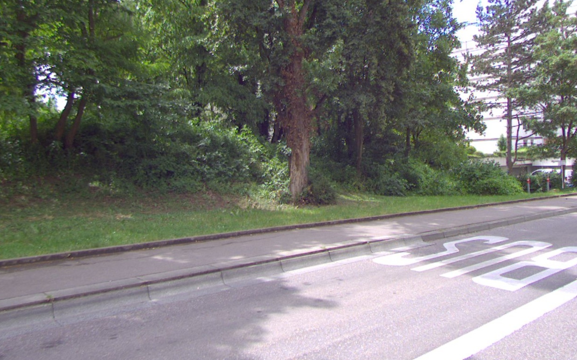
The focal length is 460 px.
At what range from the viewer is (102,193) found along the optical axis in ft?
38.5

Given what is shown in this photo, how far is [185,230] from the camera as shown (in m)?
8.22

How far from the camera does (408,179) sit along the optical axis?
20318mm

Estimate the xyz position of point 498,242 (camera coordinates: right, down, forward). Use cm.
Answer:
(383, 110, 866)

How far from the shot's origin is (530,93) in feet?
82.5

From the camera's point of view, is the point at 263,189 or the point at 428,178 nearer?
the point at 263,189

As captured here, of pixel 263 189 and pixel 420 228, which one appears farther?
pixel 263 189

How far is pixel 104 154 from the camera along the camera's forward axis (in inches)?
539

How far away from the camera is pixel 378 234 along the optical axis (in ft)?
28.2

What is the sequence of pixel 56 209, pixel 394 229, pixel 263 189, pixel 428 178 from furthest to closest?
pixel 428 178
pixel 263 189
pixel 56 209
pixel 394 229

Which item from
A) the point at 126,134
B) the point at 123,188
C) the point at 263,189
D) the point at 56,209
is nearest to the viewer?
the point at 56,209

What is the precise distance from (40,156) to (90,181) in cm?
176

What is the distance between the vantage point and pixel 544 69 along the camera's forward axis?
24.3m

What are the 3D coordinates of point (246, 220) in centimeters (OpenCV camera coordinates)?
(-89, 81, 984)

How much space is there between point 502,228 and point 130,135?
11.1 m

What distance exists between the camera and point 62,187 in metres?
11.6

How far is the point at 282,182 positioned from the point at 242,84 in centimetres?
1061

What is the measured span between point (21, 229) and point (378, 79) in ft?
34.4

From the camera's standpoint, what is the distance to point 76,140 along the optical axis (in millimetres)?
14058

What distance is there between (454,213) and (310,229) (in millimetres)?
5122

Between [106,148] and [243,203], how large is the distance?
16.1 feet

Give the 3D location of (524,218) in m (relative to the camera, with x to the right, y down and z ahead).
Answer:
(5.96, 0.93, 11.96)

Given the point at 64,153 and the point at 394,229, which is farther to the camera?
the point at 64,153
